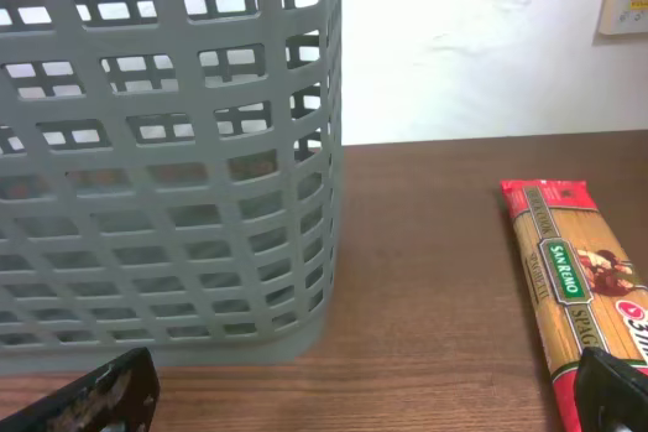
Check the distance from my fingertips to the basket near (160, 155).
13.5 centimetres

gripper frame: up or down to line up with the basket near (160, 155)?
up

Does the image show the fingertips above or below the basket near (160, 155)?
below

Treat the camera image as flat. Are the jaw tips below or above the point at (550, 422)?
above

